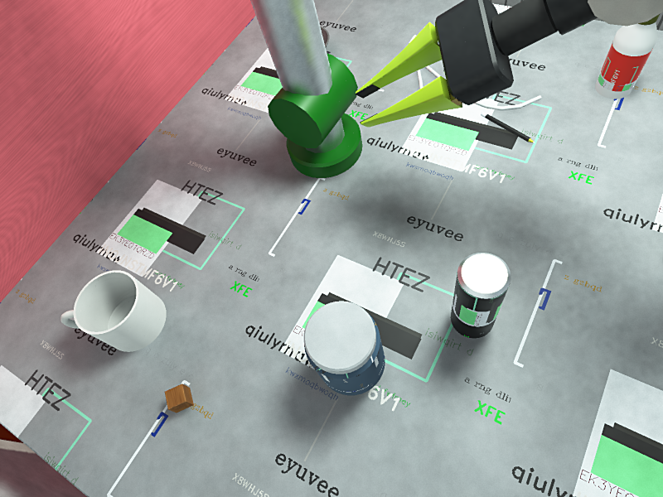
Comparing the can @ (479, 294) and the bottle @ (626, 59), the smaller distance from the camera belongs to the can.
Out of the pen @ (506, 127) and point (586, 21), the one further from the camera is the pen @ (506, 127).
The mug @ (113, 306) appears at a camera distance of 674mm.
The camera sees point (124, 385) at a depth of 619mm.
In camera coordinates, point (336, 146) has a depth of 717mm.
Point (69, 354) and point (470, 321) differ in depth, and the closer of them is point (470, 321).
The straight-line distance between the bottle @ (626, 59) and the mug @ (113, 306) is 829mm.
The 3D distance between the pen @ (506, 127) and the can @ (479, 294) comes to 373mm.
